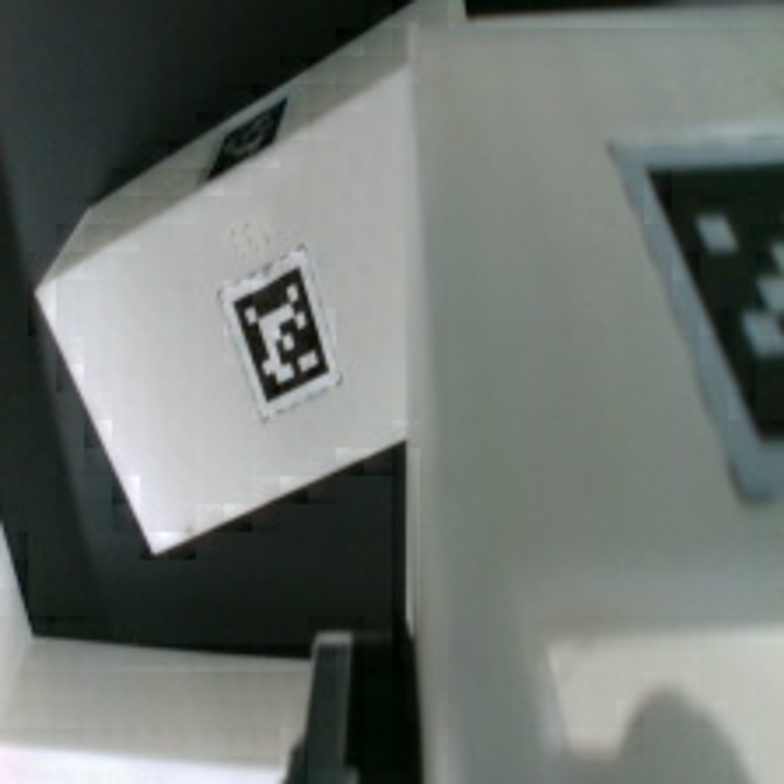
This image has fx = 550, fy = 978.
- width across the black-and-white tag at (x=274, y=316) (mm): 24
